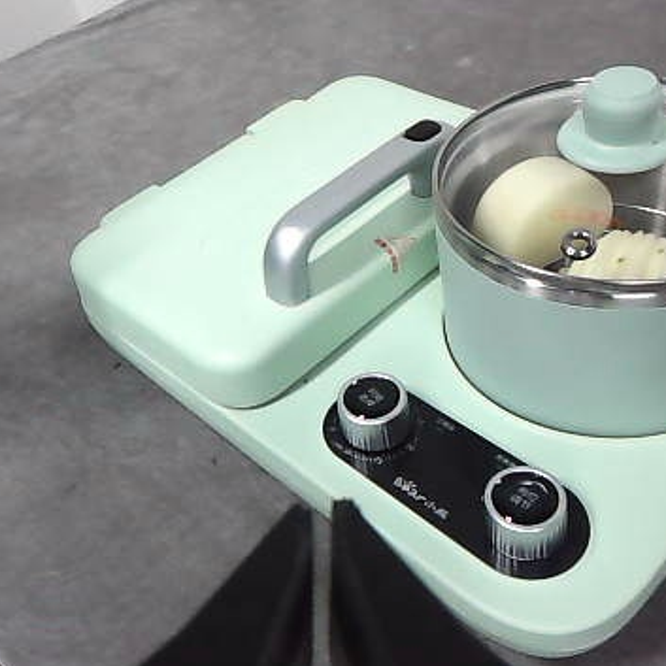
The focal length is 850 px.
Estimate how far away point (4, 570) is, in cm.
44.3
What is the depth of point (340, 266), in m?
0.437
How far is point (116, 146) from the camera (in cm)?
74.3
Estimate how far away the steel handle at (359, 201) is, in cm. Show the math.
Physical size ≈ 13.3 cm
Edge pixels: (265, 282), (449, 126)
Size in the image = √((449 - 265)² + (282 - 126)²) = 241 px
Distance from the camera = focal length × physical size / size in the image = 850 × 13.3 / 241 = 46.9 cm
